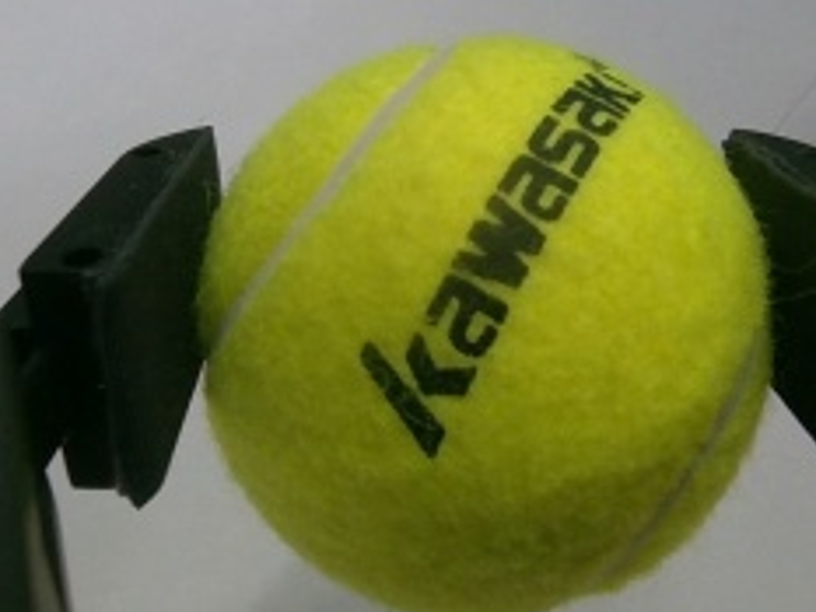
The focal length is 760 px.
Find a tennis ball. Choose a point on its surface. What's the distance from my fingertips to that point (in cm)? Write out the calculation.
Where the fingertips would meet: pixel (453, 215), depth ≈ 10.8 cm
Tennis ball: pixel (485, 285), depth ≈ 7.6 cm
Forward = object depth - fingertip depth = 7.6 - 10.8 = -3.2 cm
Right of the fingertips ≈ 0.2 cm
Down from the fingertips ≈ 0.8 cm
Total distance = sqrt(forward^2 + right^2 + down^2) = sqrt((-3.2)^2 + 0.2^2 + 0.8^2) = 3.3 cm
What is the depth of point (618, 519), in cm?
7.9
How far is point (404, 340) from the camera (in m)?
0.077
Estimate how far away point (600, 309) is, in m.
0.076
